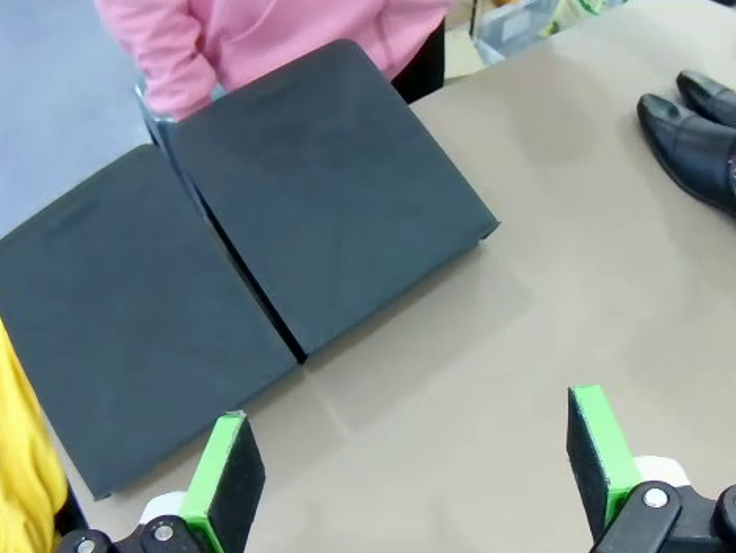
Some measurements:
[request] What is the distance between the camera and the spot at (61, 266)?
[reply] 464 millimeters
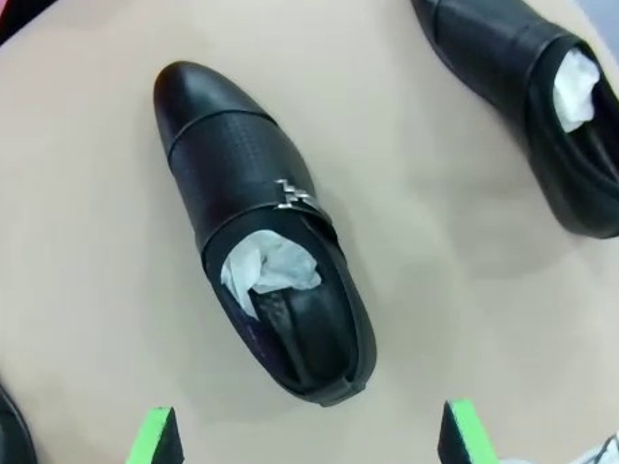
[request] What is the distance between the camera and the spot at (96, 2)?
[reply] 401 millimeters
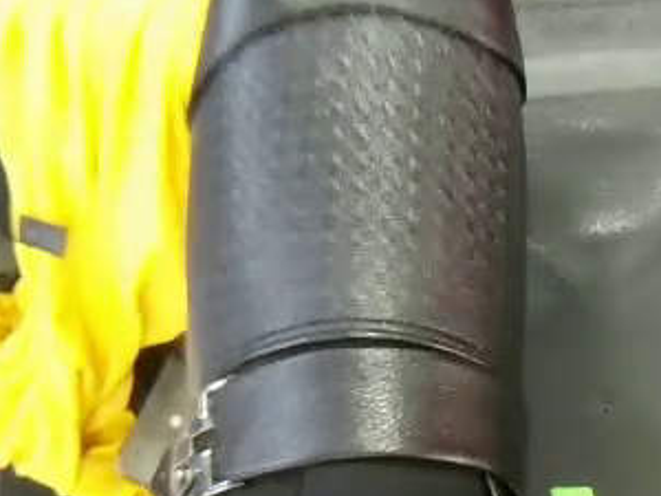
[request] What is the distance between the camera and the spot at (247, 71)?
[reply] 177 millimeters
